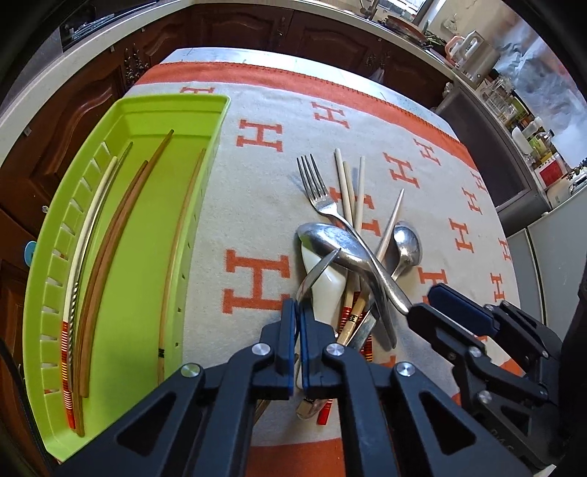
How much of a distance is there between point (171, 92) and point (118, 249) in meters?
0.21

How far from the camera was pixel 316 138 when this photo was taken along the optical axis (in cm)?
22.5

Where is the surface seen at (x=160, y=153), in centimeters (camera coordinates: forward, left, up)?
(16.6, 12.0, 8.7)

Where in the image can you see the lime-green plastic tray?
(55,257)

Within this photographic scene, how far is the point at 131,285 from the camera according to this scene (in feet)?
0.41

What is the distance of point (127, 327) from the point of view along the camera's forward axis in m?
0.12

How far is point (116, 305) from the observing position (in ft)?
0.39

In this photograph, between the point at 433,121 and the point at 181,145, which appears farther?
the point at 433,121

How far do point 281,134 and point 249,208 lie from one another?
0.325ft

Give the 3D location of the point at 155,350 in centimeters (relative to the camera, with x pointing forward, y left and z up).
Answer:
(11.7, 8.9, -6.7)

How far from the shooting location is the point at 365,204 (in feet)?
0.68

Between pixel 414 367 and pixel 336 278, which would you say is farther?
pixel 336 278

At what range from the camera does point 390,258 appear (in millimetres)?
189

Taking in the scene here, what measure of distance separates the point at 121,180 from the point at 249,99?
174 millimetres

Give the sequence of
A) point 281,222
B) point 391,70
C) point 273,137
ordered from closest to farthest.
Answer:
point 281,222, point 273,137, point 391,70

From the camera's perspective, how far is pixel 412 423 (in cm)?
4.2

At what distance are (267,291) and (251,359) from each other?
3.21 inches

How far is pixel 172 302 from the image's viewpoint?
0.303 feet
